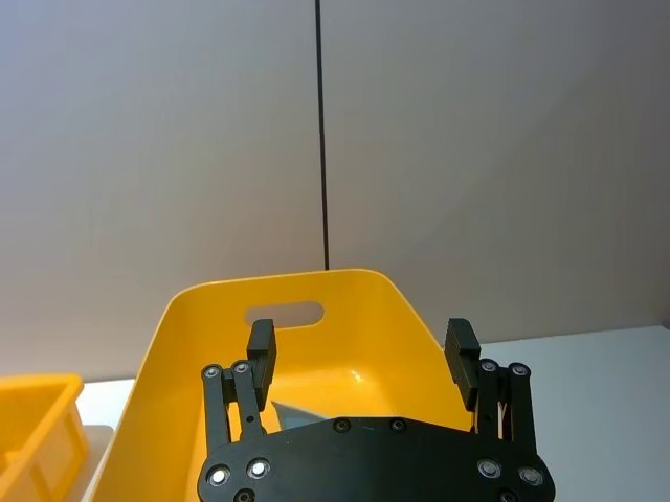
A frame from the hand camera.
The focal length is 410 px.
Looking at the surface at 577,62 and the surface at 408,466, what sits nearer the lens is the surface at 408,466.
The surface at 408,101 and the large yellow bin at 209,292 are 25.4 cm apart.
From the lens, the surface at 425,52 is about 35.7 cm away.
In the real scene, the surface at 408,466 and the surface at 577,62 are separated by 40.7 cm, point to point.
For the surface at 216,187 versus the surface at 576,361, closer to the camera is the surface at 216,187.
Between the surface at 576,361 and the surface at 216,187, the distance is 43.3 cm.
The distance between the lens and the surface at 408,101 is 37.1 cm.
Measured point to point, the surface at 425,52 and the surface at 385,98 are 5.1 cm apart.
